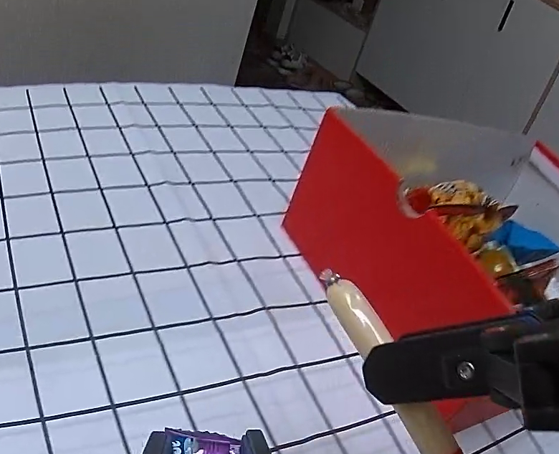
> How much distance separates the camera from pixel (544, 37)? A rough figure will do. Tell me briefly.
The distance from the camera to pixel (544, 37) is 182 centimeters.
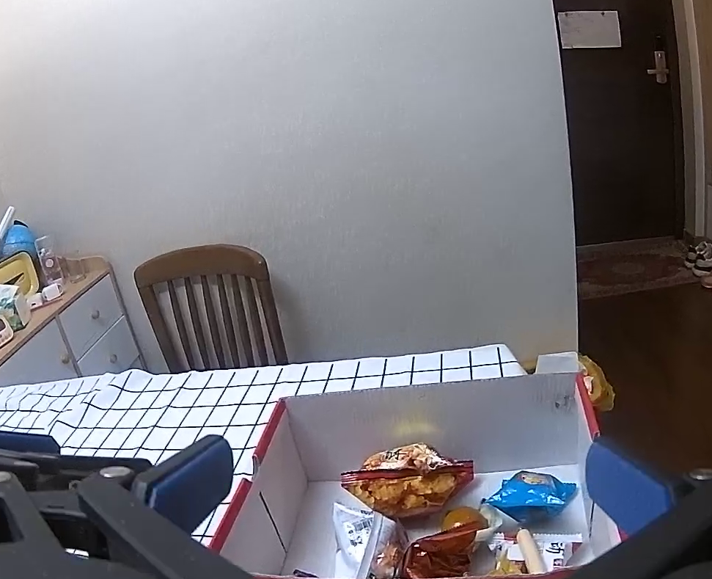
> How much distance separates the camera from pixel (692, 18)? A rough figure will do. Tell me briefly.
The distance from the camera to pixel (692, 18) is 218 centimeters.
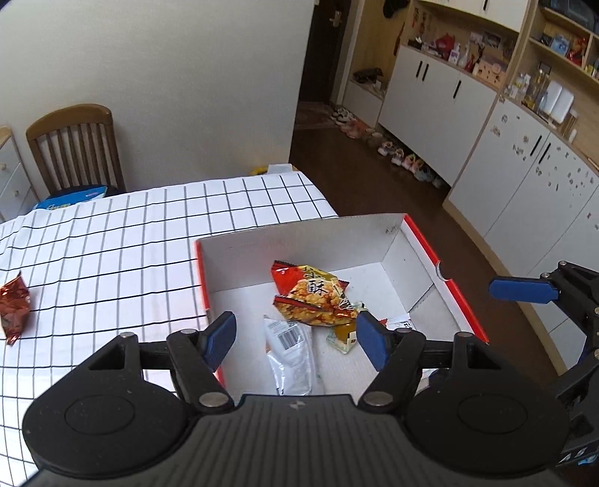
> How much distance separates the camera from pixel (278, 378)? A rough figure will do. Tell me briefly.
The distance from the camera to pixel (278, 378) is 30 centimeters.
